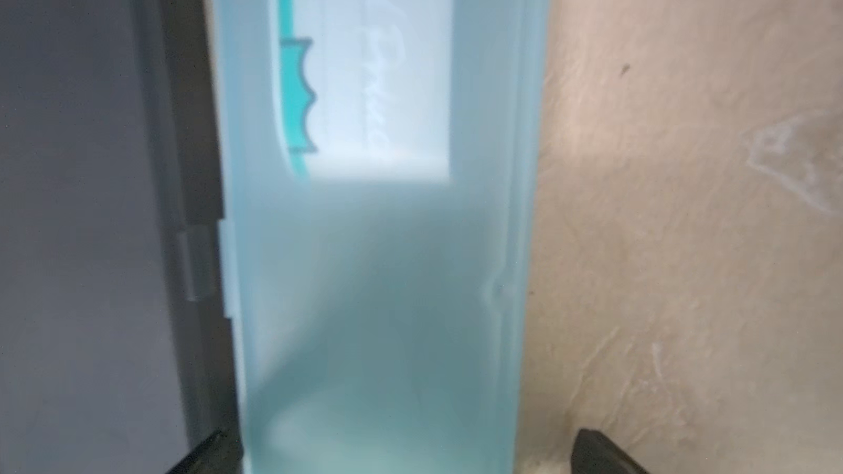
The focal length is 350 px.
The gripper is lined up with the translucent light blue pencil case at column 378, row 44 once it moves 7 mm to the left and 92 mm up.
The estimated depth of the translucent light blue pencil case from the camera is 78 mm.
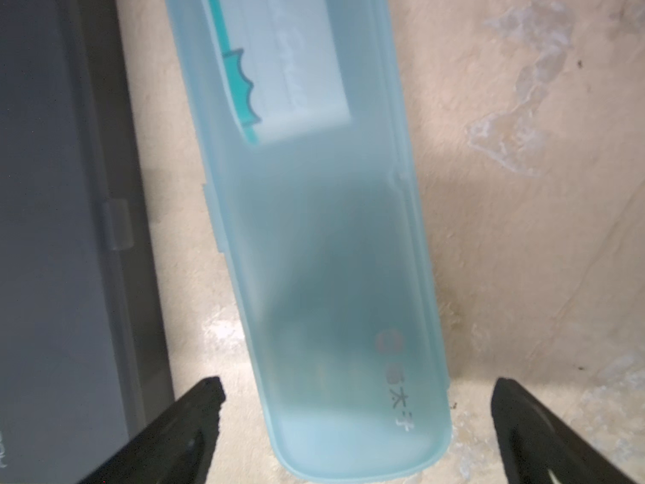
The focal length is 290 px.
The gripper is lined up with the translucent light blue pencil case at column 286, row 49 once it moves 25 mm to the left and 97 mm up.
The estimated depth of the outer black case at column 59, row 337 from the camera is 111 mm.
